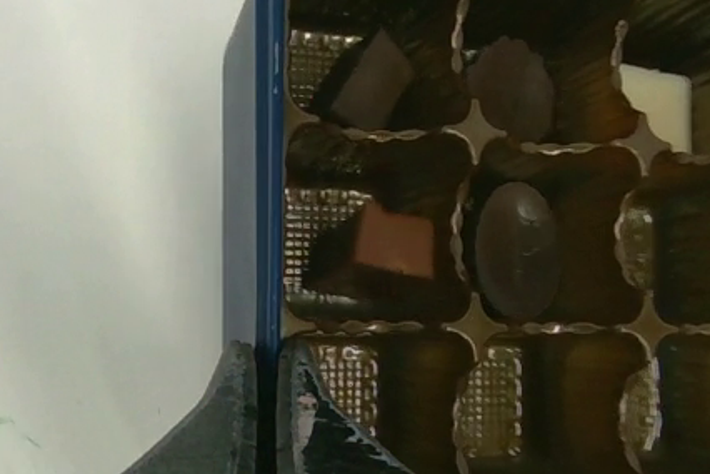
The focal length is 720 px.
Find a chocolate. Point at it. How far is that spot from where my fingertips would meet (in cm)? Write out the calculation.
Where the fingertips would meet: at (271, 356), depth ≈ 14.9 cm
Chocolate: at (517, 239), depth ≈ 19.7 cm
Ahead = object depth - fingertip depth = 19.7 - 14.9 = 4.8 cm
Right of the fingertips ≈ 6.6 cm
Down from the fingertips ≈ -2.6 cm
Distance = sqrt(ahead^2 + right^2 + down^2) = sqrt(4.8^2 + 6.6^2 + (-2.6)^2) = 8.6 cm
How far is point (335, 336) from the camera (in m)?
0.185
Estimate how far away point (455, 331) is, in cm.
17.9
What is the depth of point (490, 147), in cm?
18.3
